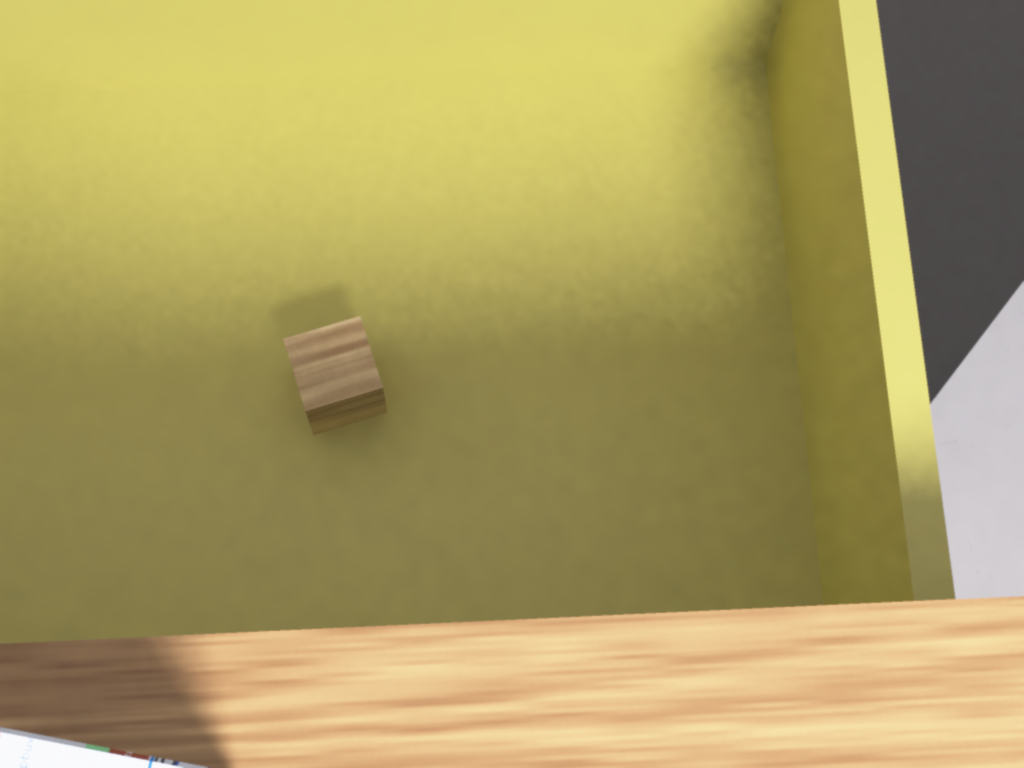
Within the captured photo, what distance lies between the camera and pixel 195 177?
1.496ft

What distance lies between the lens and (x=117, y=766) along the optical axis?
25.3 cm

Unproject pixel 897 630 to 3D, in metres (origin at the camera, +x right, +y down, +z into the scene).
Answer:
(0.066, 0.042, 0.297)

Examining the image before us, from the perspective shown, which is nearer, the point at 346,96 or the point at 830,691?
the point at 830,691

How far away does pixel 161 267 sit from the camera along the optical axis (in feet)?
1.469

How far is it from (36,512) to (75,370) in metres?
0.037

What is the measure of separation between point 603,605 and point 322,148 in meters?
0.141

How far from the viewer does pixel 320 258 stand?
44.9 centimetres

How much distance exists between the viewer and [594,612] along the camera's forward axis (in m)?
0.420

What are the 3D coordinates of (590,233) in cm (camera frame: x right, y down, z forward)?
(2.0, -3.9, 45.2)

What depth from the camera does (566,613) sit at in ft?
1.377

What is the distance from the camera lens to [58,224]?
17.76 inches

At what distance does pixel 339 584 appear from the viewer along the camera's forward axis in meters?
0.421

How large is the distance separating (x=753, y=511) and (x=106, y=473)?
0.523 ft

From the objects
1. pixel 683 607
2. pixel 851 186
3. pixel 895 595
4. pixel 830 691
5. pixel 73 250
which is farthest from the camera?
pixel 73 250

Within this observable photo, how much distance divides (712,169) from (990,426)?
1.282 m

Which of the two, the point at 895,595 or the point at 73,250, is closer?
the point at 895,595

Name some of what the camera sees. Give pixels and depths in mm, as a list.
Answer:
- block (336,375): 418 mm
